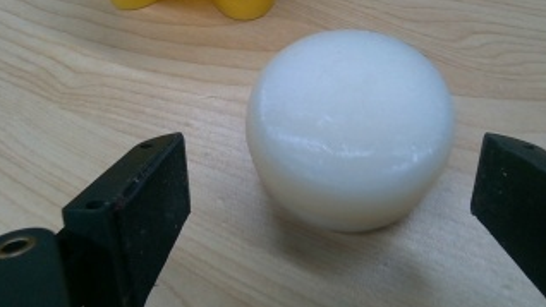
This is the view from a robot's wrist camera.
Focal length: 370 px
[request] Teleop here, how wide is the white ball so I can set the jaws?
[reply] 6.1 cm
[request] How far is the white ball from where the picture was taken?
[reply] 10.9 cm
